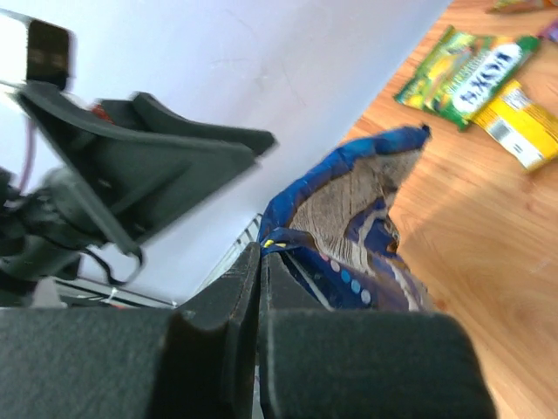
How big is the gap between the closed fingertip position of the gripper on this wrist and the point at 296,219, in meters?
0.04

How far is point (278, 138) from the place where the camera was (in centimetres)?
66.5

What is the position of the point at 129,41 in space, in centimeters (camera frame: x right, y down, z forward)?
(-22.1, -24.8, 50.4)

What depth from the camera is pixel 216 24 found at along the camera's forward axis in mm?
533

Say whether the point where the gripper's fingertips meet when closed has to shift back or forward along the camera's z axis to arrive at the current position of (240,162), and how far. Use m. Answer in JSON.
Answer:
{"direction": "forward", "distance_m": 0.028}

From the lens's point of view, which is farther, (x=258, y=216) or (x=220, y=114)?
(x=258, y=216)

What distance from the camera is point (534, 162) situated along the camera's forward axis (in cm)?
35.5

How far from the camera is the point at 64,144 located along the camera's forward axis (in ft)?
0.55

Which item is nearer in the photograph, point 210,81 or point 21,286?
point 21,286

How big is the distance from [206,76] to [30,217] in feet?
1.35

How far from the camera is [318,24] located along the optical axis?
58.3 centimetres

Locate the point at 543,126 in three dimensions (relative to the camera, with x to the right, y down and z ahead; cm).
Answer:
(28.9, -8.8, 36.3)

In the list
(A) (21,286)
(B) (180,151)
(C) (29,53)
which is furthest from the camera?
(A) (21,286)

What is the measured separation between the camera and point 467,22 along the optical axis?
53.5cm

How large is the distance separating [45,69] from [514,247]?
1.445 ft

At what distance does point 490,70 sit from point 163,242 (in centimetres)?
62.5

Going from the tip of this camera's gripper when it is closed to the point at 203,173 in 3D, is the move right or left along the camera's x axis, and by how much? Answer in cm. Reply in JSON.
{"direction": "left", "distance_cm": 3.2}

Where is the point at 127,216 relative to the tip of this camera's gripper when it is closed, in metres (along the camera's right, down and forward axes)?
(-0.073, -0.014, 0.031)

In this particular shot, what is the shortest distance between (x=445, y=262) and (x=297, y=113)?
0.39 meters

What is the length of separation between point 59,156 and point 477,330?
39.1 cm

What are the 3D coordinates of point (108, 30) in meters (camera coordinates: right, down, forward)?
(-0.245, -0.256, 0.489)

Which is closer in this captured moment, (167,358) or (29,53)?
(167,358)

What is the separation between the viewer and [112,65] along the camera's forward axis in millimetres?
511

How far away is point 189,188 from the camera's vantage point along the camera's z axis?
182 millimetres

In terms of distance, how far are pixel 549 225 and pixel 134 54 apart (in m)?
0.58

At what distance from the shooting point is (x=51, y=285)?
363mm

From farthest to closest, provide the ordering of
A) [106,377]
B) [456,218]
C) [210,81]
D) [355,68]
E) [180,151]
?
[355,68]
[210,81]
[456,218]
[180,151]
[106,377]
